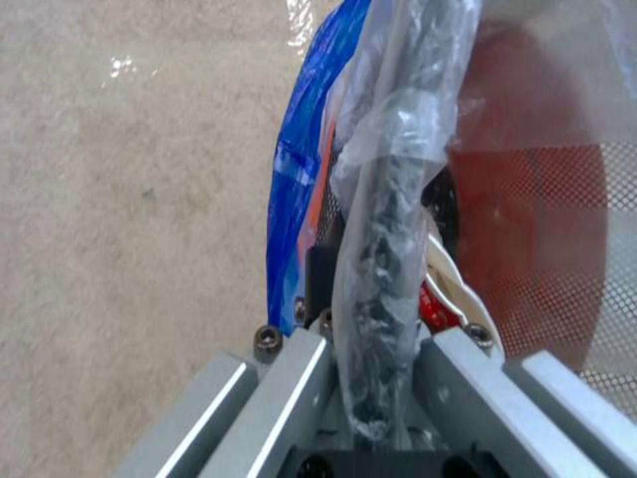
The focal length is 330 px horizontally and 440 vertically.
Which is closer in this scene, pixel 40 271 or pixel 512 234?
pixel 512 234

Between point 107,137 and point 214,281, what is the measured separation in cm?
18.6

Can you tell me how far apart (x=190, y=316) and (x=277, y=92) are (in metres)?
0.260

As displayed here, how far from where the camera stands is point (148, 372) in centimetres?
38.8

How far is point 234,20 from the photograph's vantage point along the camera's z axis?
458mm

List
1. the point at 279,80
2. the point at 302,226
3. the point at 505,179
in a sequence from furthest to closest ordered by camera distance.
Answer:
the point at 279,80 → the point at 505,179 → the point at 302,226

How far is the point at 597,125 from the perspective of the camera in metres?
0.174

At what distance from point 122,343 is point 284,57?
1.174 feet

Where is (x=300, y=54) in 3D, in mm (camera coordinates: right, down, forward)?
(-27, -205, 483)

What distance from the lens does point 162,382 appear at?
39.2 centimetres

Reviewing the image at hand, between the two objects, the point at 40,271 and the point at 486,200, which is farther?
the point at 40,271

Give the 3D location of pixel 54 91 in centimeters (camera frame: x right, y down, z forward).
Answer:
(-31.7, -13.1, 38.5)

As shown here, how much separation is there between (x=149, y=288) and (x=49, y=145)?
6.69 inches

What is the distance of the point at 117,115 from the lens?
0.403 meters

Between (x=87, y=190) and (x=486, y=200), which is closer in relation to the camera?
(x=486, y=200)

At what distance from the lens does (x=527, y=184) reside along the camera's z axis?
21.8 cm

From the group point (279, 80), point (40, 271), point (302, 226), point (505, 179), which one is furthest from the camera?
point (279, 80)

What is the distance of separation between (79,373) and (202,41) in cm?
34.6

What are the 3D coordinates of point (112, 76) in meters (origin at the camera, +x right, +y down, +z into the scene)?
(-0.260, -0.153, 0.405)

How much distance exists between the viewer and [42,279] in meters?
0.365

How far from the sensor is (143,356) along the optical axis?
0.388 m

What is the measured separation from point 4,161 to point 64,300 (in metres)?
0.135

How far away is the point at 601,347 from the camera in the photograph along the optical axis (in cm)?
18.1
